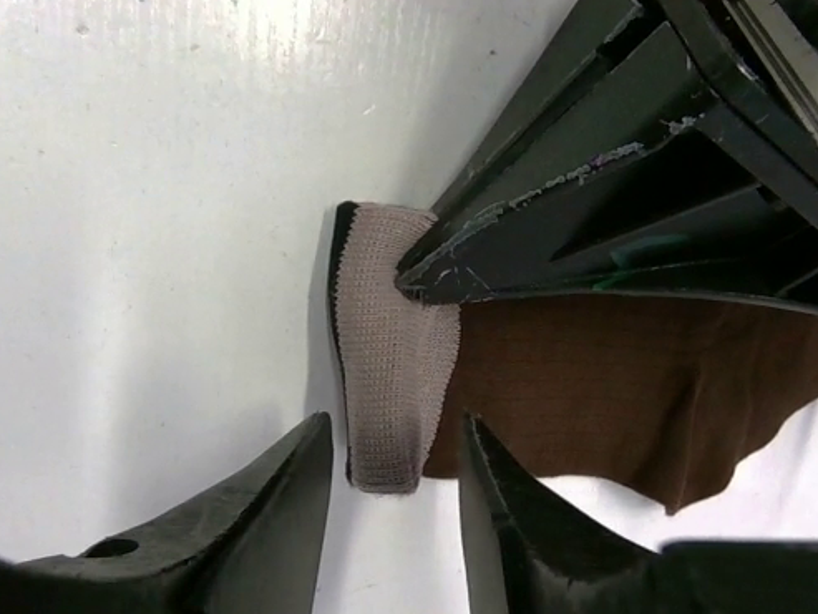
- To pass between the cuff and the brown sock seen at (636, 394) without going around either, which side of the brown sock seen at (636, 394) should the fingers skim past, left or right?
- Left
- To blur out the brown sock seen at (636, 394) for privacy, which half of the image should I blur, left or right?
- Right
